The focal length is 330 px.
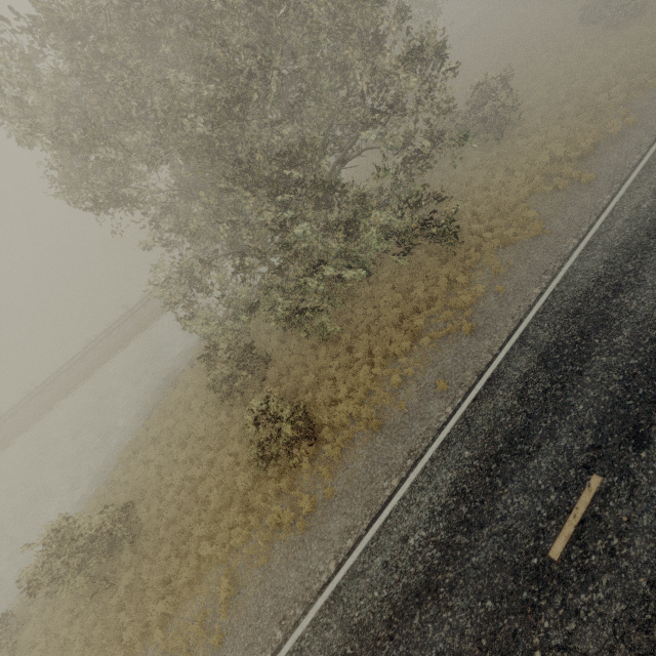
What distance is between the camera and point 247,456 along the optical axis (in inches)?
537

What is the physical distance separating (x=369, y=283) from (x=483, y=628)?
1439 centimetres

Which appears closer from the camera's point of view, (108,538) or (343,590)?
(343,590)

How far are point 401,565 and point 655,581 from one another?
16.9 feet

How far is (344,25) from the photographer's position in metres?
10.4

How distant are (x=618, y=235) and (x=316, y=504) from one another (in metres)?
14.7

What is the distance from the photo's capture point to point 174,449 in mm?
15969

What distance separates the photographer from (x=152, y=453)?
1642 cm

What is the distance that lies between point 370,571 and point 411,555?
1.23m

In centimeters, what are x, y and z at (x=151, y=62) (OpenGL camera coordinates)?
(-594, 894, -1102)

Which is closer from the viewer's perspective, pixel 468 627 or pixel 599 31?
pixel 468 627

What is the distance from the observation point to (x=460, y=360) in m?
12.1

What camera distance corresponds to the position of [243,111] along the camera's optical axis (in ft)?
31.3

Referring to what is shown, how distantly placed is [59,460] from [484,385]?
26.4 meters

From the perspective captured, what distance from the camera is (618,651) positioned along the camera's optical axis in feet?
20.0

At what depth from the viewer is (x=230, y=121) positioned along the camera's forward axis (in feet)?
31.8

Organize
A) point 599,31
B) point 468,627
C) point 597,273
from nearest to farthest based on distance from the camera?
point 468,627
point 597,273
point 599,31

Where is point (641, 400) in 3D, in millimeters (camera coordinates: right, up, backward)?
(8085, -1866, -8469)

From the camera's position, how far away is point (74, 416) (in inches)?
990

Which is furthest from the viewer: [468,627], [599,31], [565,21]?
[565,21]

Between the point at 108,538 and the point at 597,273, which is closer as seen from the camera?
the point at 597,273
